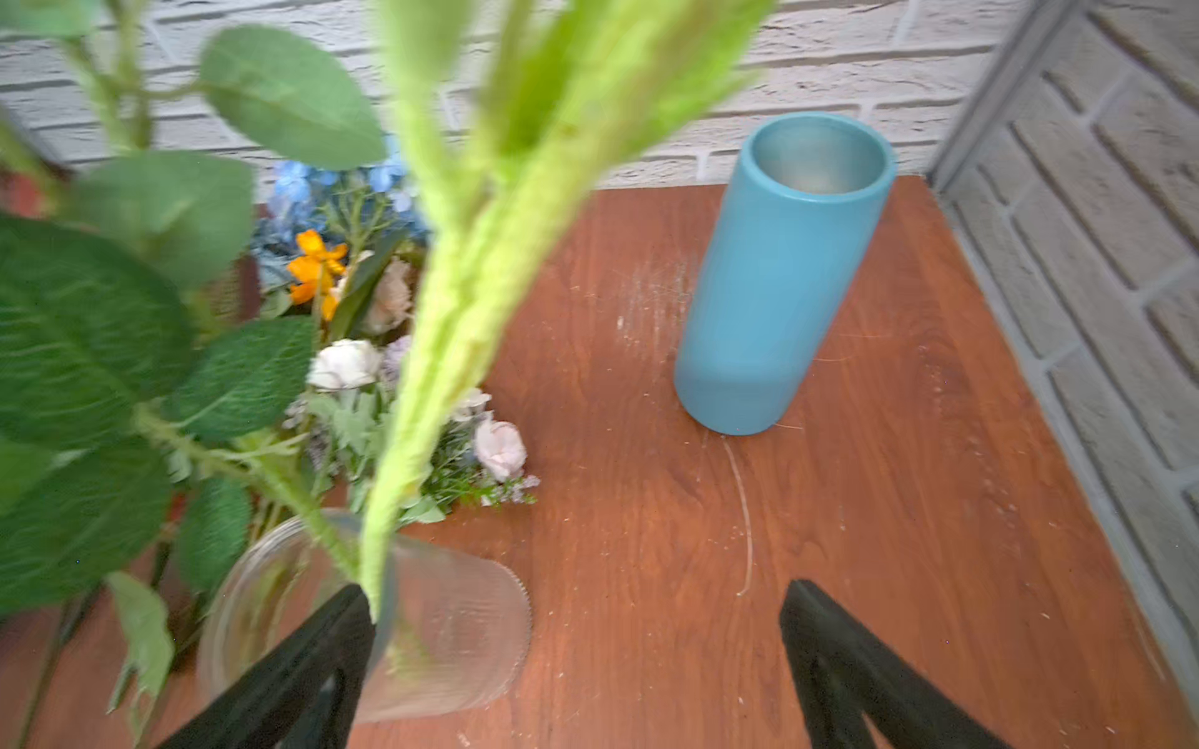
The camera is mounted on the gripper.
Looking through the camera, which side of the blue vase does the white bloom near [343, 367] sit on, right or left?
left
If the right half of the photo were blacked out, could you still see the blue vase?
no
